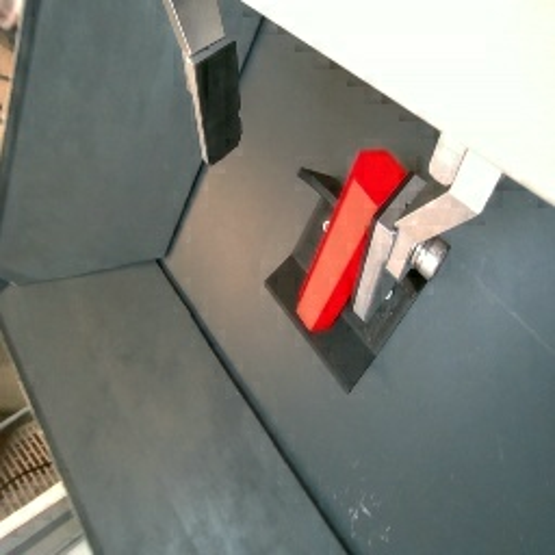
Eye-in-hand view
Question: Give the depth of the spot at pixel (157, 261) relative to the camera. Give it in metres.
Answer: That's 0.503 m.

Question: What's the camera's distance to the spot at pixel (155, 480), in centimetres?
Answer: Depth: 38.9 cm.

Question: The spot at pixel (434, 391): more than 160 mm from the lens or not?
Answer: Yes

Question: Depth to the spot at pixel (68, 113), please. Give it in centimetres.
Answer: About 39.5 cm.

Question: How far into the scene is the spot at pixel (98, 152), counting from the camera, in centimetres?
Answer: Approximately 41.6 cm.

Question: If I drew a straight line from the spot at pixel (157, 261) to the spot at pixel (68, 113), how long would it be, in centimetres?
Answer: Around 18.1 cm.

